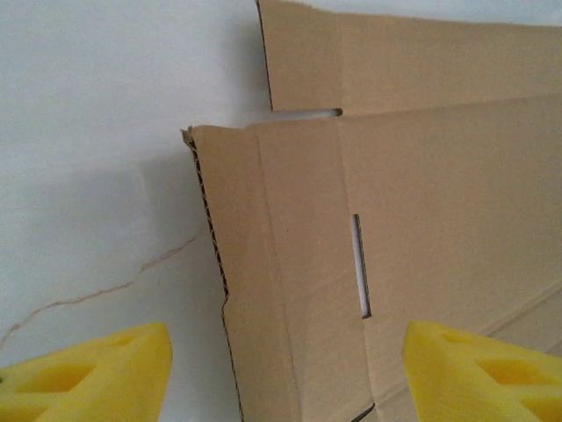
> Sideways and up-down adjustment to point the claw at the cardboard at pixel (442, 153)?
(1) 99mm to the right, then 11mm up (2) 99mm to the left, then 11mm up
1
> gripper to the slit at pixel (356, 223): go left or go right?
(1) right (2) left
1
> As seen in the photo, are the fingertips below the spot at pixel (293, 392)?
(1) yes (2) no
2
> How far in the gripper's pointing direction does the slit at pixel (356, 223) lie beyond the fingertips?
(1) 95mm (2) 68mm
1
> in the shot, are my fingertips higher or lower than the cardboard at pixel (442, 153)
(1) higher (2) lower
2
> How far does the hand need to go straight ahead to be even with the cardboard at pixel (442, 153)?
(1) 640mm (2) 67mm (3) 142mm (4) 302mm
3
